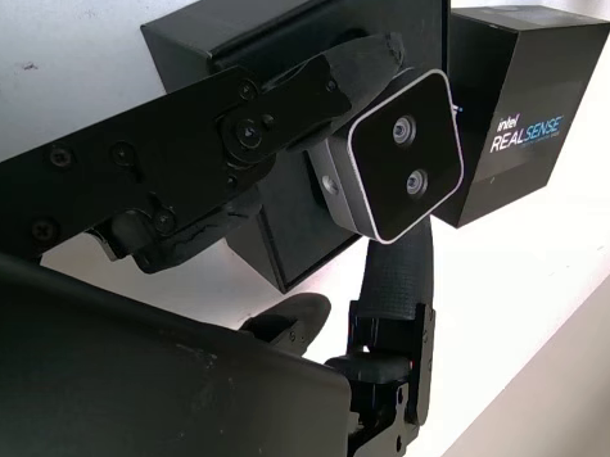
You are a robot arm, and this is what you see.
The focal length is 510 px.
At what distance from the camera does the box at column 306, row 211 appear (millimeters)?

162

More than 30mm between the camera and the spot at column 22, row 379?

Yes.

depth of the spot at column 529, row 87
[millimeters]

230

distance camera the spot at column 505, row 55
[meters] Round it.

0.21

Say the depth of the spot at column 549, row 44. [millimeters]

223

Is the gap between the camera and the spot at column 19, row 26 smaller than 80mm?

No.

